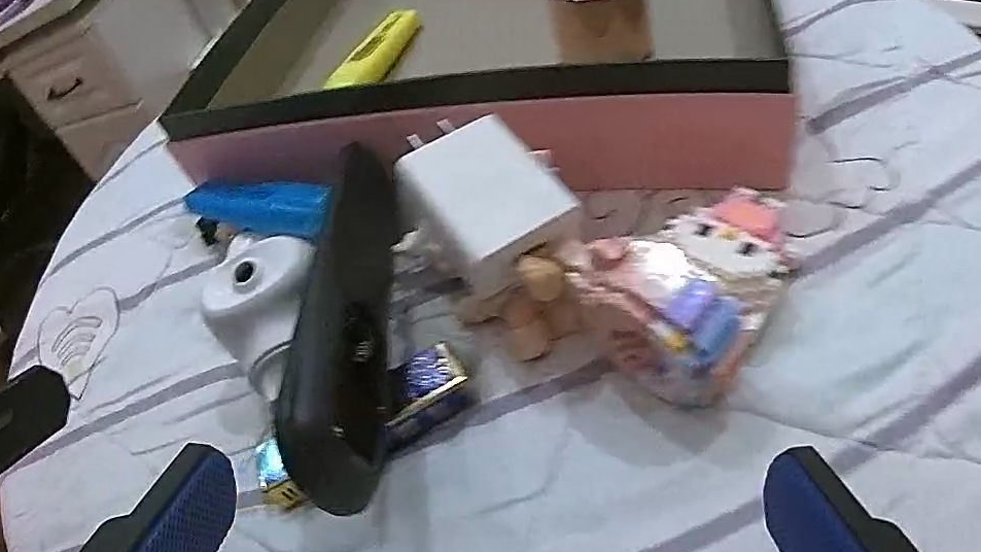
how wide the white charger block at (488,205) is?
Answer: 4.4 cm
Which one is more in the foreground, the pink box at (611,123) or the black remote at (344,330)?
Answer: the black remote
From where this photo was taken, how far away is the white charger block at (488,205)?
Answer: 19.3 cm
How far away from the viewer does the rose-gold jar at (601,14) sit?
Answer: 24.8 cm
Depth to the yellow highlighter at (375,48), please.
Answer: 33.1 cm
